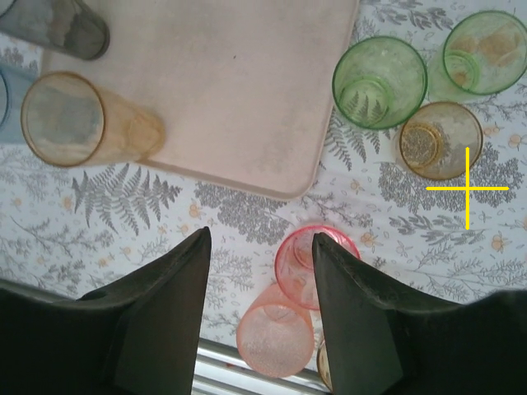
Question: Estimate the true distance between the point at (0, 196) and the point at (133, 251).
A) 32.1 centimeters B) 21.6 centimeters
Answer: B

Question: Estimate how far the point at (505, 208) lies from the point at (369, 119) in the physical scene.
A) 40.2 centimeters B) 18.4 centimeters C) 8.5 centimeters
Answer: B

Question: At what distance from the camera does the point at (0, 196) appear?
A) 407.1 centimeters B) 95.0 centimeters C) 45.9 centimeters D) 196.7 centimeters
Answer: C

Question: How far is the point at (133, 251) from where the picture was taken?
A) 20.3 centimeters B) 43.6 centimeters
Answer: B

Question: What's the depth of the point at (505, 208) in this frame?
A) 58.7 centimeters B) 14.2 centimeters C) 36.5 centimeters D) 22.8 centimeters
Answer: C

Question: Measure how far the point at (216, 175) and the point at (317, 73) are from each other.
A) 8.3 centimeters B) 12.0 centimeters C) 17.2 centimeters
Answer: C

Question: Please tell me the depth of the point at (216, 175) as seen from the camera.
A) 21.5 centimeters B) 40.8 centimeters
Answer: B

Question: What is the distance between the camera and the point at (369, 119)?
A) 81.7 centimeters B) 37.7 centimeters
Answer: B

